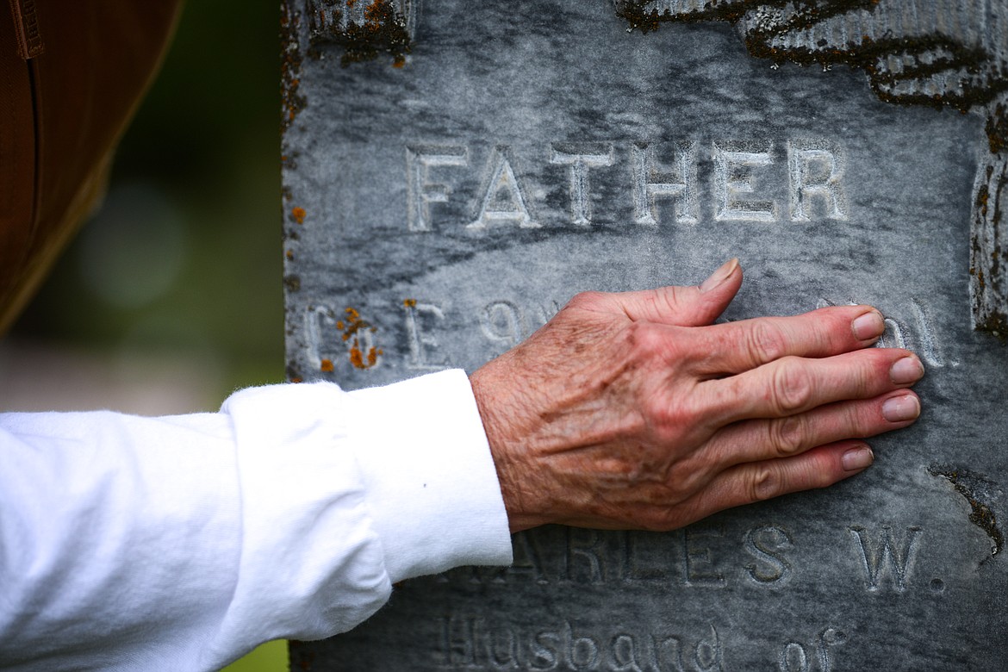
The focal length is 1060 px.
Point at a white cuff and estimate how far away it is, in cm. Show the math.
Position in the image: (428, 475)
Opposite edges: (402, 382), (457, 565)
Span in pixels = √((457 - 402)² + (565 - 382)²) = 191 px
True span ≈ 8.3 cm
Distance = focal length · true span / span in pixels = 1060 · 8.3 / 191 = 46.1 cm
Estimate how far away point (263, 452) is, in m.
0.436
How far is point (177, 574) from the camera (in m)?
0.422
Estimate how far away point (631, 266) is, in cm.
51.5
